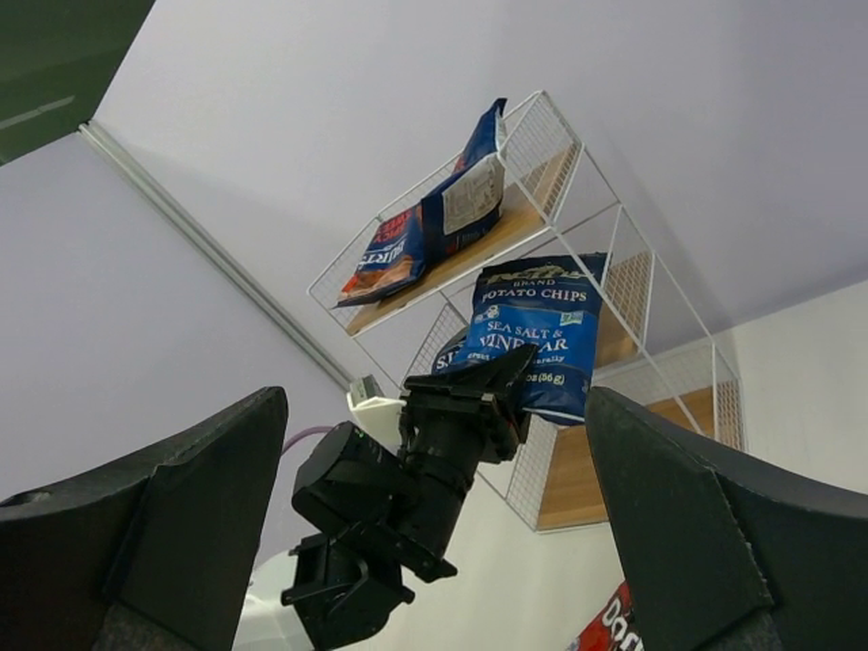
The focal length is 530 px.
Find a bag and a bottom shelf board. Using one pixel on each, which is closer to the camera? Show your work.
Bag: pixel (540, 301), depth ≈ 51.6 cm
Bottom shelf board: pixel (571, 498), depth ≈ 76.5 cm
Depths: 51.6 < 76.5
Closer to the camera: bag
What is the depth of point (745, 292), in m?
0.793
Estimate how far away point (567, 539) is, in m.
0.730
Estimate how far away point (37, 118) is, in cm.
235.6
